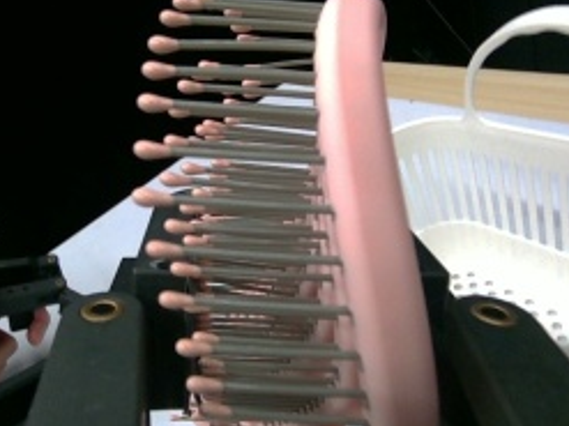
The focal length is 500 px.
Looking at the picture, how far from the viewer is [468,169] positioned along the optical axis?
0.925 ft

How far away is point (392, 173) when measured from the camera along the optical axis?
69mm

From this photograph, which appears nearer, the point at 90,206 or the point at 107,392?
the point at 107,392

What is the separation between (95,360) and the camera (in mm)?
62

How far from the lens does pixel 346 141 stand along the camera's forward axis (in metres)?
0.069

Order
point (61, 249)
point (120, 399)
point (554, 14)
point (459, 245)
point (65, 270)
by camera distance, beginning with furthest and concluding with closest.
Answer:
1. point (61, 249)
2. point (65, 270)
3. point (459, 245)
4. point (554, 14)
5. point (120, 399)

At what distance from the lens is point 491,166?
27.1 centimetres

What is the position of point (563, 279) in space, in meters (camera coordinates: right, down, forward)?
(0.140, 0.034, 0.277)

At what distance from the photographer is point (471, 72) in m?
0.243

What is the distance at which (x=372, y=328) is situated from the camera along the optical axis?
0.066m

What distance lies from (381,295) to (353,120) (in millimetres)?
23

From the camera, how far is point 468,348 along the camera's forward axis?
0.235 ft

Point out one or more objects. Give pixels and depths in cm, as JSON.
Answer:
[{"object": "basket", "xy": [560, 226], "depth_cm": 26.0}, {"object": "brush", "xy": [358, 201], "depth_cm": 6.8}]

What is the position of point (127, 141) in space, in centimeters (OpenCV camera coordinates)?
(-34.8, -15.8, 107.4)

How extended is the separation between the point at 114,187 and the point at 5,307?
79.7 centimetres

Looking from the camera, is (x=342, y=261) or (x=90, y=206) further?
(x=90, y=206)

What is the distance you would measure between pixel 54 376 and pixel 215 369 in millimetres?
26

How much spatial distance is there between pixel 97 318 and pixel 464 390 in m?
0.052
